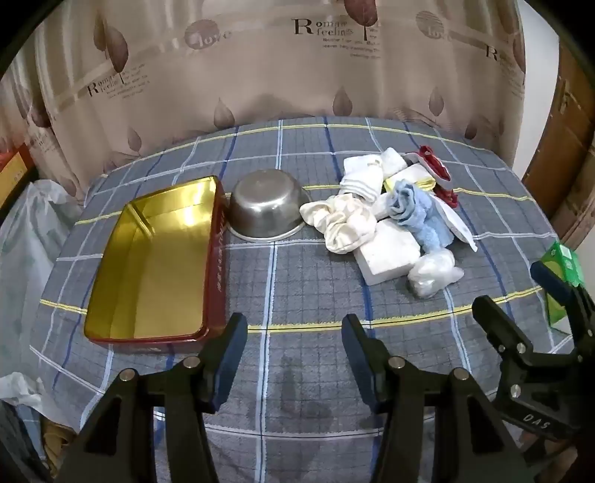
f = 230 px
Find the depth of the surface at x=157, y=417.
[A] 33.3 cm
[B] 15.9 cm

[B]

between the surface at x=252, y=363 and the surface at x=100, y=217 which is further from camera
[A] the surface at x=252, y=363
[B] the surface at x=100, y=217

[B]

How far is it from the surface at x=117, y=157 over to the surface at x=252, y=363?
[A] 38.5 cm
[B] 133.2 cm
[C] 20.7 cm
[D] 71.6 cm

[D]

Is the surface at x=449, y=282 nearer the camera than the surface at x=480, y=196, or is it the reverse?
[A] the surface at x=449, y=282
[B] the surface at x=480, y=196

[A]

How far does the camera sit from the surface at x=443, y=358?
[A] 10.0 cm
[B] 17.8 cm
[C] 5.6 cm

[B]

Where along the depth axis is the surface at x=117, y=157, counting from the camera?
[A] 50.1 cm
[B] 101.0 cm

[A]

